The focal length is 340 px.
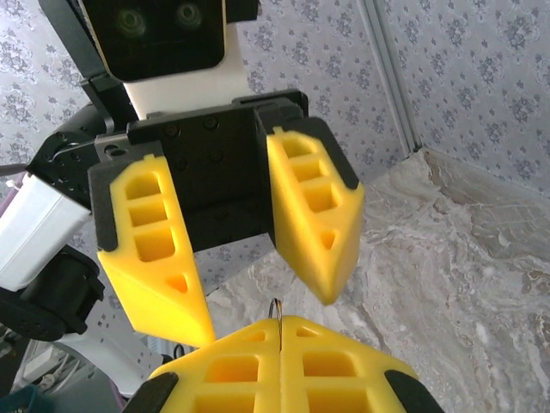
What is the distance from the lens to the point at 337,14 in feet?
2.333

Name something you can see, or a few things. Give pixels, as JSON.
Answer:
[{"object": "thin metal keyring", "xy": [278, 305]}]

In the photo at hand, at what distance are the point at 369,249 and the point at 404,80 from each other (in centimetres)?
41.7

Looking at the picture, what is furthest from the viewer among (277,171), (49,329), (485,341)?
(485,341)

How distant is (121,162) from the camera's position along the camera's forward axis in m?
0.120

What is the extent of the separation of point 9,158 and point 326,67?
2.196 feet

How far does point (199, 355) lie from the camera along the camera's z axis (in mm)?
71

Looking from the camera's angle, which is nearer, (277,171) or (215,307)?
(277,171)

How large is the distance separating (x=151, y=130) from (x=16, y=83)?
2.074 feet

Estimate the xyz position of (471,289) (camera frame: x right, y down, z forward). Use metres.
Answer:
(0.321, 0.136, 0.548)

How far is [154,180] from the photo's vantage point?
0.385 feet

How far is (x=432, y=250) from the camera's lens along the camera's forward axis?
633 mm

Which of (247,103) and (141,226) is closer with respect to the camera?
(141,226)

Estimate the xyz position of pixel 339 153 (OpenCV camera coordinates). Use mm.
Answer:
(24, -20, 127)

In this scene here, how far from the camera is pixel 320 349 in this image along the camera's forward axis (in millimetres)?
72

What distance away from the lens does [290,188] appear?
0.116 meters

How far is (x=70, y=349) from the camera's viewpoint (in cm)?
43.8

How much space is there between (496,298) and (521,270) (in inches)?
2.60
